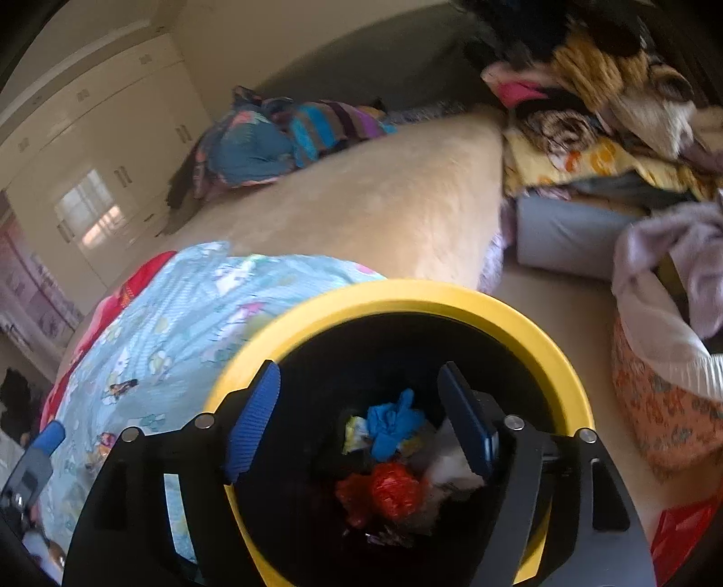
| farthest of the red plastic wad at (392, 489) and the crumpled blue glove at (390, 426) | The crumpled blue glove. |
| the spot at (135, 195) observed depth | 194.3 cm. |
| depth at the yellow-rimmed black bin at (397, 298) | 22.3 cm. |
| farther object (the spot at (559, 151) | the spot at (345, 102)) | The spot at (345, 102). |
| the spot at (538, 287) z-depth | 73.4 cm. |
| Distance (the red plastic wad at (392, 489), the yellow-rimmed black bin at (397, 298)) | 19.1 cm. |
